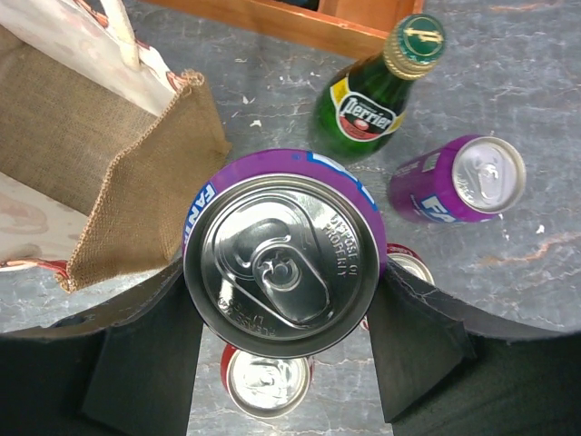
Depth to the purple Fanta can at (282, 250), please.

~10.4 cm

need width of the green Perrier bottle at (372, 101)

~4.2 cm

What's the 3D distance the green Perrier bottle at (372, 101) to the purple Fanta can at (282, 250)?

~14.7 cm

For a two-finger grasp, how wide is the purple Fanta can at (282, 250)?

~6.2 cm

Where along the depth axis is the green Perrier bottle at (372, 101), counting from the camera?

~21.4 cm

